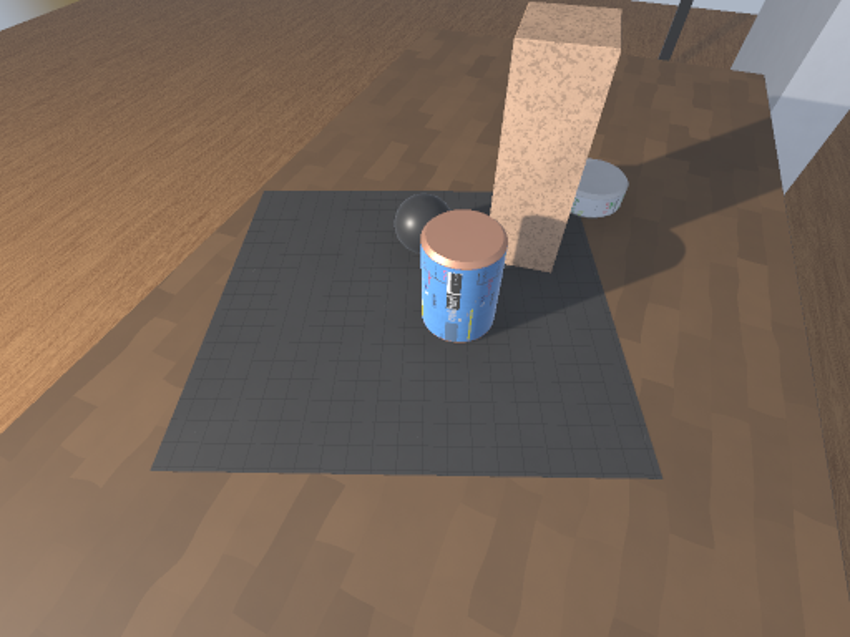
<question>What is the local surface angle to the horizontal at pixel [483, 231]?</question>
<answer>Approx. 0 degrees</answer>
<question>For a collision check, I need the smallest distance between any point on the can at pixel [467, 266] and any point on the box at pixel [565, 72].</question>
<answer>Approx. 2 in</answer>
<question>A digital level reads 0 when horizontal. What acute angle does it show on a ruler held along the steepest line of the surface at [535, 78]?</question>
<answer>Approx. 90 degrees</answer>
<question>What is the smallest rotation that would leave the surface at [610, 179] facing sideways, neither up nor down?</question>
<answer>Approx. 90 degrees</answer>
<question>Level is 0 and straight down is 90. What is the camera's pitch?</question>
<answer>Approx. 52 degrees</answer>
